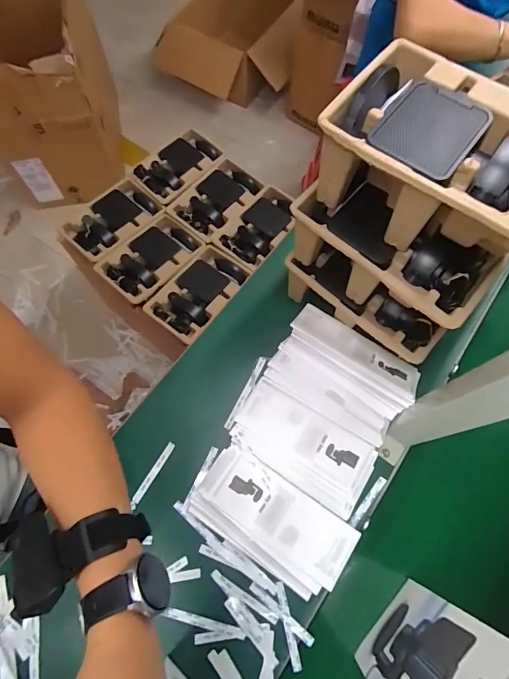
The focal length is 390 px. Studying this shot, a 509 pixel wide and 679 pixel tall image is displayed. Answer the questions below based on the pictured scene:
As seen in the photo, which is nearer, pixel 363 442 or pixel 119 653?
pixel 119 653

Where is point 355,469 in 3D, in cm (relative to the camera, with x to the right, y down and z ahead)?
(13.3, 17.0, 52.1)

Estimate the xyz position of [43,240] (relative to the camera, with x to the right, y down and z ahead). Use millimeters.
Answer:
(-822, -387, 1536)

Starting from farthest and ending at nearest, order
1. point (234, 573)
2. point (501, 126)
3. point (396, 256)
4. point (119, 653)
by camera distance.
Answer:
1. point (234, 573)
2. point (396, 256)
3. point (501, 126)
4. point (119, 653)

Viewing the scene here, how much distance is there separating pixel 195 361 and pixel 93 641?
1.264 ft

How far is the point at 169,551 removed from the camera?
509mm

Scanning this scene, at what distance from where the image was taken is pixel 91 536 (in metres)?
0.33

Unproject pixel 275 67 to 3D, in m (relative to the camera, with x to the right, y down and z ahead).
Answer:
(0.090, -1.155, 1.647)

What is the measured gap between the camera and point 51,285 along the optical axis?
56.70 inches

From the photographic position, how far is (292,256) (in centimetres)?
54.2

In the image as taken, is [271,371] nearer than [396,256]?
No

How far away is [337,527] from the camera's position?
500 millimetres

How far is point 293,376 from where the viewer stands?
1.831 ft

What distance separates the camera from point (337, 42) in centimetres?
137.5

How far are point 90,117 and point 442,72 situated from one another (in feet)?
3.99

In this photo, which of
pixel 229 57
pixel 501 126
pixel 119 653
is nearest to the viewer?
pixel 119 653

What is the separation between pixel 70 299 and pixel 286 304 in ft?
3.49

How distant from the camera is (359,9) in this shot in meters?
1.21

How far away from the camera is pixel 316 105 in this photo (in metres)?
1.68

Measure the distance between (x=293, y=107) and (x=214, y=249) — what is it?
121.8 cm

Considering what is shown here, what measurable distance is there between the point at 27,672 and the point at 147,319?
1.05 m

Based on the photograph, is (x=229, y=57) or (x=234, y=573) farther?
(x=229, y=57)

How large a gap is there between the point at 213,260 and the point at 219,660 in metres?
0.72
